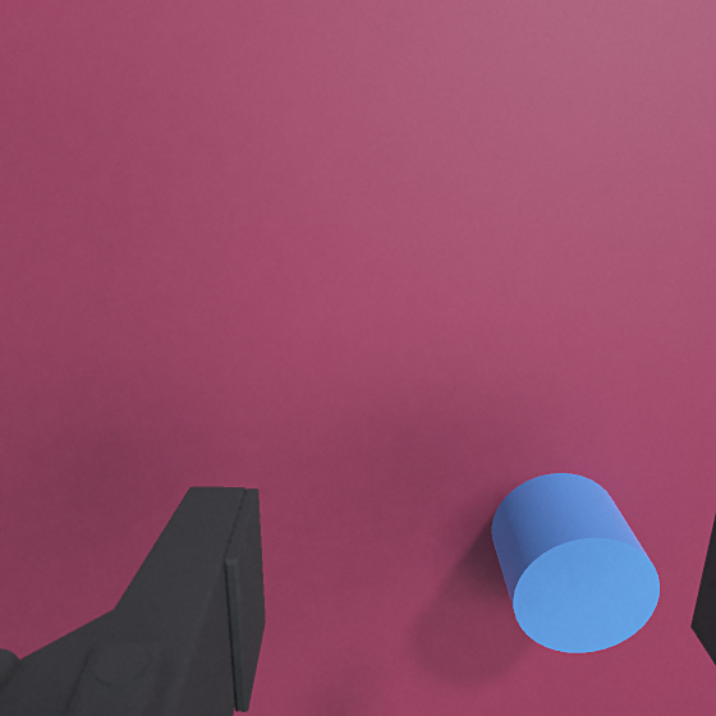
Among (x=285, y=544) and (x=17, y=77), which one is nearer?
(x=17, y=77)

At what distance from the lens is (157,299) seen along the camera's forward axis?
0.505ft

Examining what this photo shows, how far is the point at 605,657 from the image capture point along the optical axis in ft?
0.639

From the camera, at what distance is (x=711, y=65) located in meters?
0.135

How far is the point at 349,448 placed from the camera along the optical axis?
0.553 feet

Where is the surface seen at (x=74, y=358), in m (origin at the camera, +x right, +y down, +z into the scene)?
(-0.069, 0.000, 0.159)

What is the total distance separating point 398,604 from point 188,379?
8.8 cm

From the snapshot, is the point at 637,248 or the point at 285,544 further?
the point at 285,544

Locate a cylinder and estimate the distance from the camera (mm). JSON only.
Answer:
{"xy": [573, 564], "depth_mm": 149}

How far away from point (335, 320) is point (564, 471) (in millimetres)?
72

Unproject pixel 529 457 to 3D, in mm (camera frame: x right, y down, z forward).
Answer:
(44, 26, 169)

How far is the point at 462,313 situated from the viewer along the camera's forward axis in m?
0.155

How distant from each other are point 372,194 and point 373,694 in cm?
14.9

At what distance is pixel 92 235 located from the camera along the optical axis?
0.148m

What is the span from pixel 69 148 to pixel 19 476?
8.6 cm

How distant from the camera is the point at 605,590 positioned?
5.97 inches

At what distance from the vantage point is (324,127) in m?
0.140
